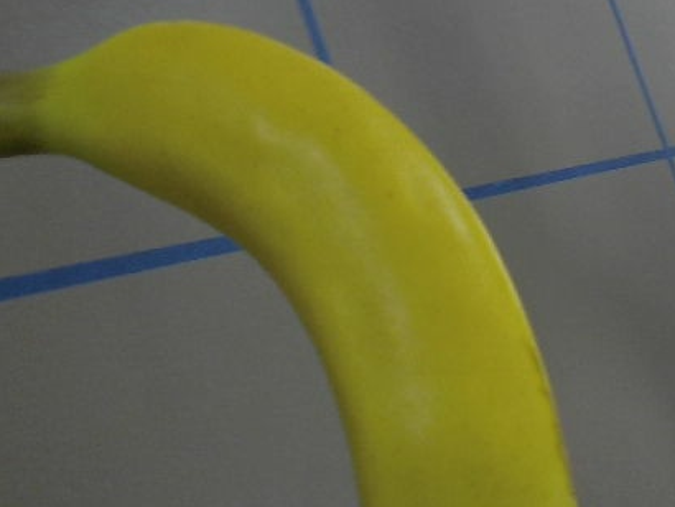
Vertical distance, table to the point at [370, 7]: 0.0 centimetres
